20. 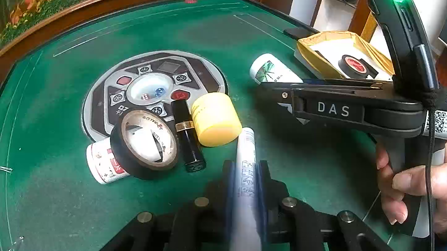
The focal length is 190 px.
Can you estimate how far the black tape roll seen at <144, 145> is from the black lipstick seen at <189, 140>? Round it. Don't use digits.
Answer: Four centimetres.
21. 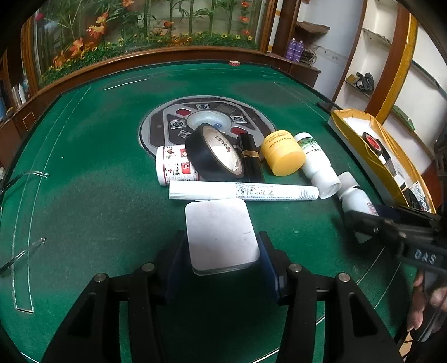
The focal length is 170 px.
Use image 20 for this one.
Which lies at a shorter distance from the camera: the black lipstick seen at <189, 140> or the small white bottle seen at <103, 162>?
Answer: The small white bottle.
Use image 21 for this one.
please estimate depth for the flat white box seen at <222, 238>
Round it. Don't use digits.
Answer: Eleven centimetres.
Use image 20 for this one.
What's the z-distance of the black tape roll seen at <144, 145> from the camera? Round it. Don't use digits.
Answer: Thirteen centimetres.
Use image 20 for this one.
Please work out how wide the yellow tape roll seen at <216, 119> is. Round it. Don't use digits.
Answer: Four centimetres.
